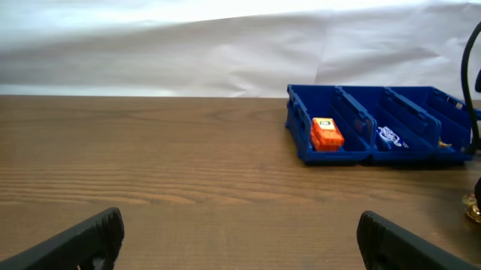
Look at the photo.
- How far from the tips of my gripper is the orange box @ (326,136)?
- 32.6 cm
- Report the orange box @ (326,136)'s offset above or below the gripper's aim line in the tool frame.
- 9.9 cm down
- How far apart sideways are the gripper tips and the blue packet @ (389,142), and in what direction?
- 23.0 cm right
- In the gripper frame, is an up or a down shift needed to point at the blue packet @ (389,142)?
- down
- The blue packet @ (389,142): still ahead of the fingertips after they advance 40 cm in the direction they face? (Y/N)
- N
